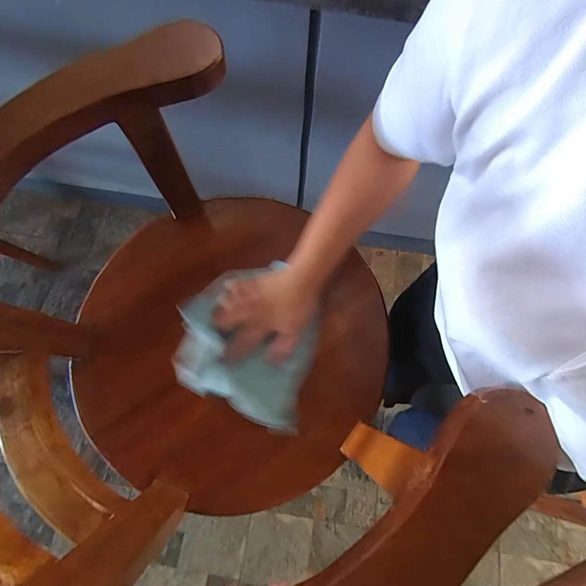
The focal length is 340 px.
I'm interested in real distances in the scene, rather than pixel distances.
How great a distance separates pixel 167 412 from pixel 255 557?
0.981m

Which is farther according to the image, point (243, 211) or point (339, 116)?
point (339, 116)

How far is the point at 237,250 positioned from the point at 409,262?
105.0 cm

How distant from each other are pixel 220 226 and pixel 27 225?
1.307 meters

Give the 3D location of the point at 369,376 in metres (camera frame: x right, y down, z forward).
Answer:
(0.103, 0.112, 0.462)

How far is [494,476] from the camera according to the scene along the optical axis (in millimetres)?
238

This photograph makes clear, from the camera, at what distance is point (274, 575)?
1.102 m

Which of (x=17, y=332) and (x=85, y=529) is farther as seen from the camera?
(x=17, y=332)

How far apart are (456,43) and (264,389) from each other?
39.3 centimetres

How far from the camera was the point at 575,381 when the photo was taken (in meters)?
0.201

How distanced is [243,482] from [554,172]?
1.390 feet

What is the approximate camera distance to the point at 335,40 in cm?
60.7

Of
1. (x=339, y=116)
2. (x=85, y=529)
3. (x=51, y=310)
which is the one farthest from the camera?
(x=51, y=310)

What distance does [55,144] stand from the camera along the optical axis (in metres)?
0.328

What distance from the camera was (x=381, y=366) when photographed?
0.469 m

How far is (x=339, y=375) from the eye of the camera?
456 mm

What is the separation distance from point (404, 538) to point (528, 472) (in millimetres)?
98

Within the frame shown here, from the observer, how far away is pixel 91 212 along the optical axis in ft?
4.961

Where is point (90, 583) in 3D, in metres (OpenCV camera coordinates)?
(-0.138, 0.198, 0.234)

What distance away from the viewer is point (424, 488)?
0.240 metres

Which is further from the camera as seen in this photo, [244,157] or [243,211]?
[244,157]

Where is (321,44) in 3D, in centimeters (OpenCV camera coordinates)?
(5.0, -43.7, 60.4)

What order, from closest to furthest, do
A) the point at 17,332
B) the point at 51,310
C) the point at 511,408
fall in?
the point at 511,408 < the point at 17,332 < the point at 51,310
